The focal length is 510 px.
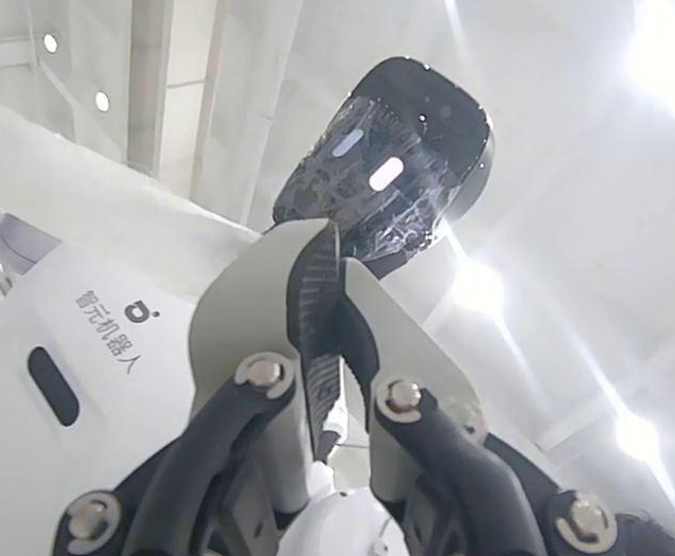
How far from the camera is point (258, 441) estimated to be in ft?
0.267

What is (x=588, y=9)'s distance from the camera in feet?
11.552

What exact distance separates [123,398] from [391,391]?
1.040ft

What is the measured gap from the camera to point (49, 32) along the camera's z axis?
6.970 m

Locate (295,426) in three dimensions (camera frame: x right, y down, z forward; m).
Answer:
(-0.007, 0.025, 0.087)

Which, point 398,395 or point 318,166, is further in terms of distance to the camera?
point 318,166

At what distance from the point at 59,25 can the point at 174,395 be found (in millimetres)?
8543

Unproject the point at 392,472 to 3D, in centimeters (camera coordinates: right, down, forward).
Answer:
(0.9, 3.3, 8.5)

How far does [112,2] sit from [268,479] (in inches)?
322.02

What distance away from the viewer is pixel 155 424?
0.352 m

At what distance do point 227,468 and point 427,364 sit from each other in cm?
4.3

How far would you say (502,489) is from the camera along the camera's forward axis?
0.231ft

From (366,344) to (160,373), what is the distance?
29.8 cm

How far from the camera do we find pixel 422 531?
0.270 feet

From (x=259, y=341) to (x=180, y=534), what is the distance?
1.50 inches

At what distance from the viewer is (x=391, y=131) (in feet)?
1.502

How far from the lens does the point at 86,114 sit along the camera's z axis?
7758 mm

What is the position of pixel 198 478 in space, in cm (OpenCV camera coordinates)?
(-2.0, 2.9, 7.2)

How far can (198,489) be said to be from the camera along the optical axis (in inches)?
2.80
